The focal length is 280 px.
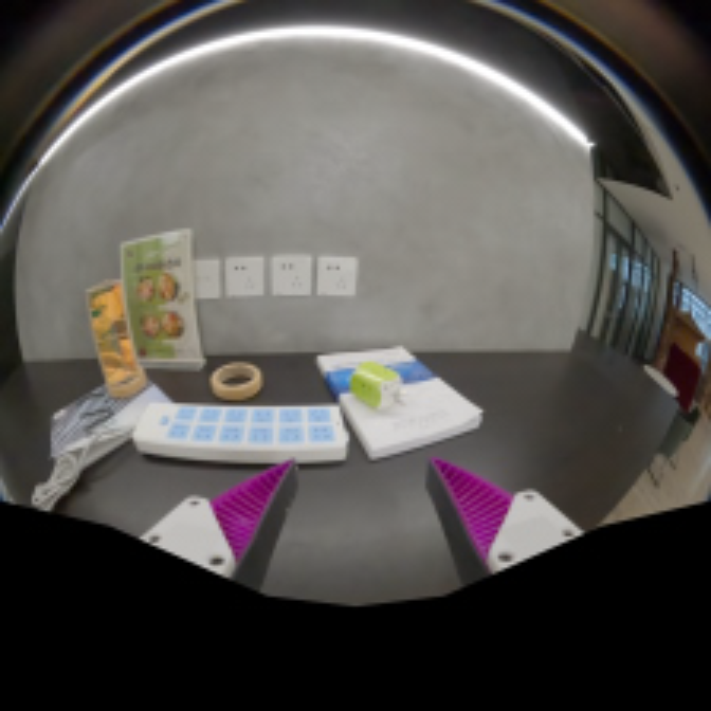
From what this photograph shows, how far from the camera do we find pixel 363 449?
1.279 feet

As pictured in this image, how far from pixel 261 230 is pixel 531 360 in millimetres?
814

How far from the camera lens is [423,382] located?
0.534m

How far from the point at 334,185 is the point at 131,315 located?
1.823 feet

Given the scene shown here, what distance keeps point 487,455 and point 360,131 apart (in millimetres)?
685

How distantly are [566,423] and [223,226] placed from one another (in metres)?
0.835

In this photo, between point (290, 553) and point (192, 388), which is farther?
point (192, 388)

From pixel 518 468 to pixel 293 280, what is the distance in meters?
0.562

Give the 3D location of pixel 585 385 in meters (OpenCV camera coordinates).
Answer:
(0.666, 0.090, 0.590)

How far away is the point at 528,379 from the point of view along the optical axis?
61.2 centimetres

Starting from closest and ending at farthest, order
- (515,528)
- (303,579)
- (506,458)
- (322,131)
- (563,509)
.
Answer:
(515,528), (303,579), (563,509), (506,458), (322,131)

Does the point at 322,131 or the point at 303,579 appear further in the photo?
the point at 322,131

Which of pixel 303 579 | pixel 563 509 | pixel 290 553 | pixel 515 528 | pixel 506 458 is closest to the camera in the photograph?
pixel 515 528

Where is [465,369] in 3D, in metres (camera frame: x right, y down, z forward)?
(0.266, 0.037, 0.642)

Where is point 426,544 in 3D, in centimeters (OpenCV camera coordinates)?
(7.8, 20.8, 24.5)

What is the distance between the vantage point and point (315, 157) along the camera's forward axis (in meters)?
0.479

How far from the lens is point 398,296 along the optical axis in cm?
64.7

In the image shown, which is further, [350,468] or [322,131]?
[322,131]

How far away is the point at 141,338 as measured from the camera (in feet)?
1.679

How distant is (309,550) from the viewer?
23.3cm

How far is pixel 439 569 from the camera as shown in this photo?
21.2 centimetres

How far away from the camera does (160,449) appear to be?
0.302 m

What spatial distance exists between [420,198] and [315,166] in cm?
24.8
